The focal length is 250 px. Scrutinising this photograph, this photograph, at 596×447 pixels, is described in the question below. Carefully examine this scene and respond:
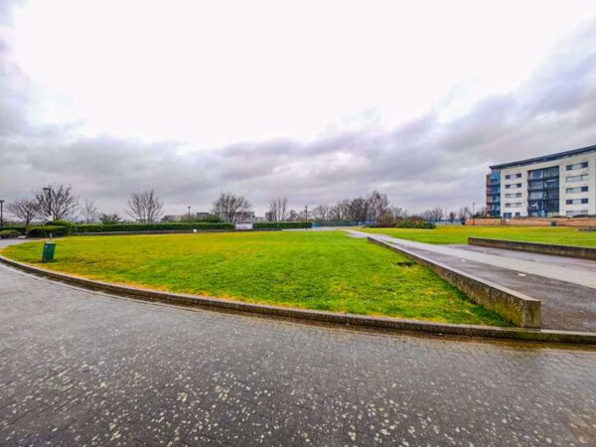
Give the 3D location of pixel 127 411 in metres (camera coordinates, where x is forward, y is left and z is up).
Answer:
(2.36, 1.58, -1.75)

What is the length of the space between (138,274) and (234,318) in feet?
16.3

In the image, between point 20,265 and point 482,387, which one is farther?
point 20,265

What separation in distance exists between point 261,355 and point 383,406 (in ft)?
5.31

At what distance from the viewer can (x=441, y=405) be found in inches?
94.8

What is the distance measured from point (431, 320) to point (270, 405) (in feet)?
10.4

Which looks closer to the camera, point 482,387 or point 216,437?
point 216,437

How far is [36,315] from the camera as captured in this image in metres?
4.80

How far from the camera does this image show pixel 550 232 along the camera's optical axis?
2711cm

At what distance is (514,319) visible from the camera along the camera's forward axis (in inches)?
162

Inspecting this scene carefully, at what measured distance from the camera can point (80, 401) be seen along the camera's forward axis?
2488 millimetres

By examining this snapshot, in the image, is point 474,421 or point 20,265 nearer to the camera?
point 474,421

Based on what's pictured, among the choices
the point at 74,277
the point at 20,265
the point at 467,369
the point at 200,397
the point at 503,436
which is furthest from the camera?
the point at 20,265

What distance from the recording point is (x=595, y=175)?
58375mm

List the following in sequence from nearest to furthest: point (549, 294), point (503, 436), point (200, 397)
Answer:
point (503, 436) < point (200, 397) < point (549, 294)

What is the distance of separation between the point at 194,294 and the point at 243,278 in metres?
1.74

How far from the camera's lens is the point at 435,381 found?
110 inches

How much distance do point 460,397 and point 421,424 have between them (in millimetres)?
652

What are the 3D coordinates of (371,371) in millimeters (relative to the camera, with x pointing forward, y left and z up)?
(3016, -869, -1756)

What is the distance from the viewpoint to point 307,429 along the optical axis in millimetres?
2137

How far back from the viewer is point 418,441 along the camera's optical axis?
201 centimetres

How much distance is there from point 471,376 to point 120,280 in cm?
817

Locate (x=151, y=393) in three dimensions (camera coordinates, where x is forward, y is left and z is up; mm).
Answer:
(2613, 1512, -1758)
